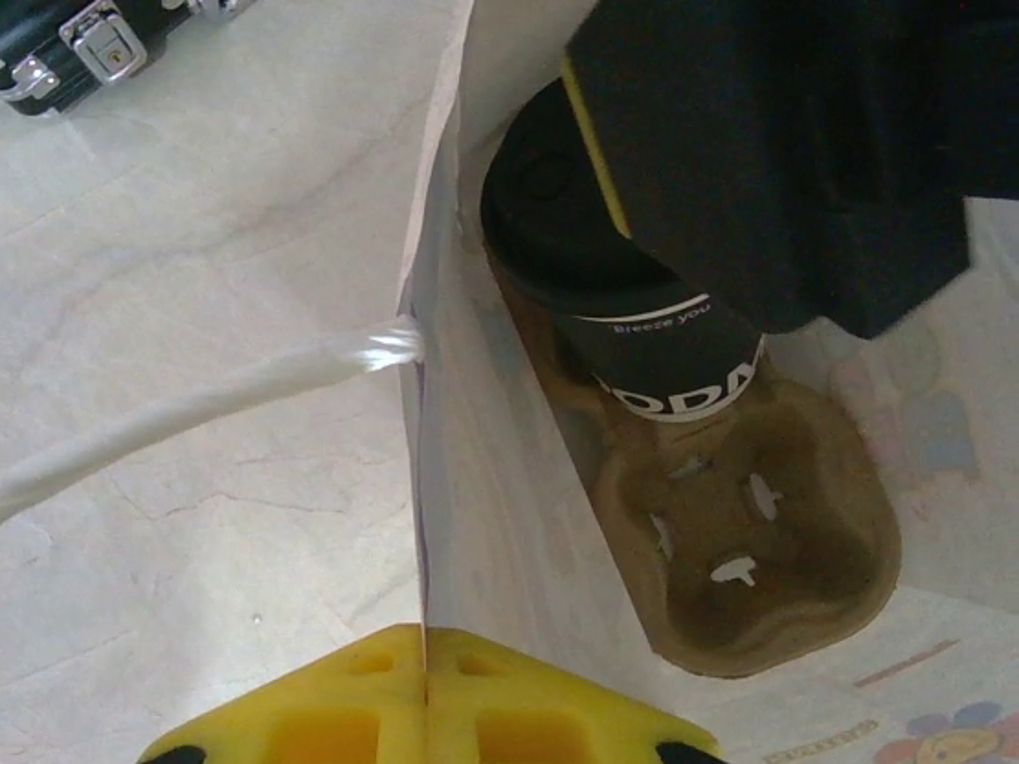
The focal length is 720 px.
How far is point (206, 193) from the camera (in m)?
0.351
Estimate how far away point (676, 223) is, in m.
0.094
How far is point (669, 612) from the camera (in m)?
0.292
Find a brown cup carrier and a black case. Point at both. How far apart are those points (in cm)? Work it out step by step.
Brown cup carrier: at (748, 520), depth ≈ 30.7 cm
Black case: at (50, 26), depth ≈ 29.9 cm
Difference across the image ≈ 36.1 cm
Depth difference = 30.7 − 29.9 = 0.8 cm
Distance = √(difference across the image² + depth difference²) = √(36.1² + 0.8²) = 36.1 cm
